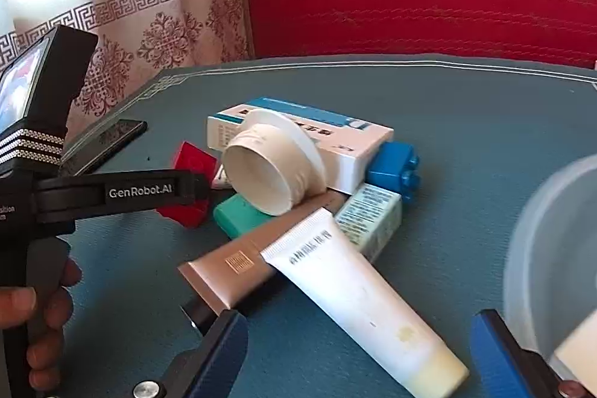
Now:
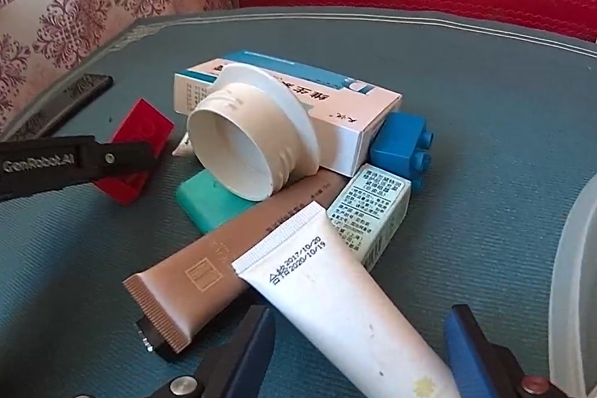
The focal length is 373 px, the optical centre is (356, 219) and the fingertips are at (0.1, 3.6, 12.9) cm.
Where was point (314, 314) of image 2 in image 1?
[322, 286]
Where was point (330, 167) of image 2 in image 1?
[335, 188]
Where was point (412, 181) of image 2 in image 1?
[401, 195]
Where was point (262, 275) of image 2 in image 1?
[283, 258]
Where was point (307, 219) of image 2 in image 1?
[317, 220]
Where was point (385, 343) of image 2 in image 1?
[374, 299]
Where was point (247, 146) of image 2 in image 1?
[270, 172]
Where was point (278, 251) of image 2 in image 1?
[295, 242]
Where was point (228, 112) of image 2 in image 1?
[255, 146]
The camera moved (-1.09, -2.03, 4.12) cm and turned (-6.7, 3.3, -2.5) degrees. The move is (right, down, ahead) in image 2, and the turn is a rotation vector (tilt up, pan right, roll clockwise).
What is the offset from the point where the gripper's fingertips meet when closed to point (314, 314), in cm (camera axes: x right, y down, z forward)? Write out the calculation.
Same point in image 1: (322, 286)
Lens distortion: small
Corrected for the turn = (322, 286) rotated by (6.7, -3.3, 2.5) degrees = (299, 240)
Parallax in y = 240 − 314 = -74 px
Pixels from centre = 240 − 219 = 21 px
Depth = (focal length × move down − pixels from centre × move ahead) ÷ parallax = (373 × (-2.03) − 21 × 4.12) ÷ (-74) = (-757.19 − 86.52) ÷ (-74) = -843.71 ÷ (-74) = 11.4 cm
Right of the camera = (x − centre x) × depth ÷ focal length = (314 − 356) × 11.4 ÷ 373 = -1.3 cm
Down from the camera = (y − centre y) × depth ÷ focal length = (314 − 219) × 11.4 ÷ 373 = 2.9 cm
From the fingertips = (right, down, depth) − fingertips = (-1.3, 2.9, 11.4) − (0.1, 3.6, 12.9) = (-1.4, -0.7, -1.5) cm
If I closed now, would that point be between the fingertips? maybe
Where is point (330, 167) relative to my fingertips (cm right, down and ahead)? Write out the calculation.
Same point in image 1: (335, 188)
Lens distortion: small
Corrected for the turn = (335, 188) rotated by (6.7, -3.3, 2.5) degrees = (315, 142)
Parallax in y = 142 − 167 = -25 px
Pixels from centre = 142 − 219 = -77 px
Depth = (focal length × move down − pixels from centre × move ahead) ÷ parallax = (373 × (-2.03) − (-77) × 4.12) ÷ (-25) = (-757.19 − (-317.24)) ÷ (-25) = -439.95 ÷ (-25) = 17.6 cm
Right of the camera = (x − centre x) × depth ÷ focal length = (330 − 356) × 17.6 ÷ 373 = -1.2 cm
Down from the camera = (y − centre y) × depth ÷ focal length = (167 − 219) × 17.6 ÷ 373 = -2.5 cm
From the fingertips = (right, down, depth) − fingertips = (-1.2, -2.5, 17.6) − (0.1, 3.6, 12.9) = (-1.3, -6.1, 4.7) cm
If I closed now, would that point be between the fingertips? no
